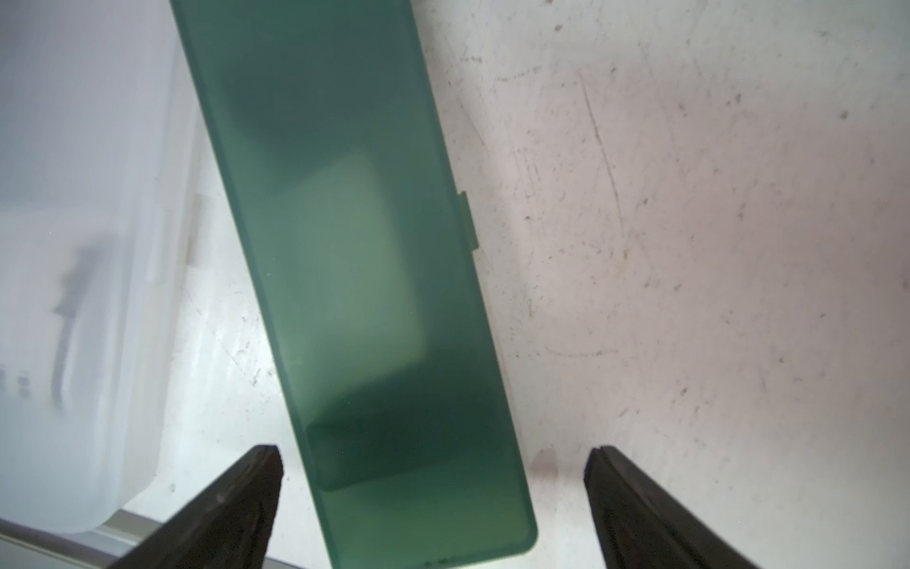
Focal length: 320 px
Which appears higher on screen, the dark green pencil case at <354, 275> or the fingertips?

the dark green pencil case at <354, 275>

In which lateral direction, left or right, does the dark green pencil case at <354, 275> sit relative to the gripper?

left

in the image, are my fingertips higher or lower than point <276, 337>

lower

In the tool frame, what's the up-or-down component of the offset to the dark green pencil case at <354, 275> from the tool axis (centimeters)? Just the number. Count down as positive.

-4.4

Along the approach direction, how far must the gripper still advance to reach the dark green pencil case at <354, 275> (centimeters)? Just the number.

3.0

